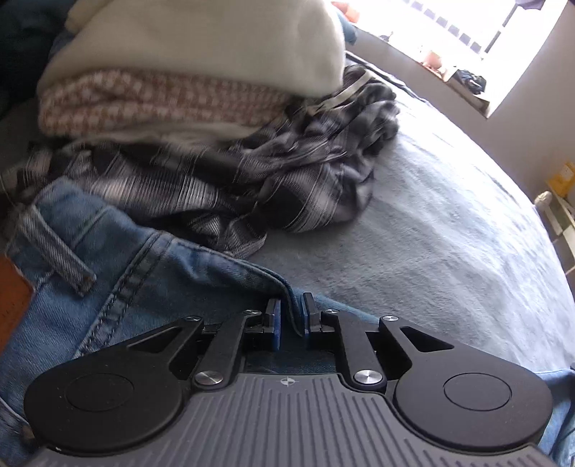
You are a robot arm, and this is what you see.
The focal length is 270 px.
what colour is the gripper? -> black
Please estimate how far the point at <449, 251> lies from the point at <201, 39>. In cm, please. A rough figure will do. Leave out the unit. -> 34
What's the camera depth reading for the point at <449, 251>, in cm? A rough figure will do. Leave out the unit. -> 28
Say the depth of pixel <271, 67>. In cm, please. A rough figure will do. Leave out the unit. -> 23
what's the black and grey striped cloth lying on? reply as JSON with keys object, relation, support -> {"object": "black and grey striped cloth", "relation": "on", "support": "grey fabric surface"}
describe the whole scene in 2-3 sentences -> A black two-fingered gripper is over a pile of fabric on a grey cloth-covered surface, with blue denim right by its fingers. Striped, patterned and cream fabrics are heaped toward the upper left. A bright area with some small blurry items shows in the top right background.
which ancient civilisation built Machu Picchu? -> the Inca
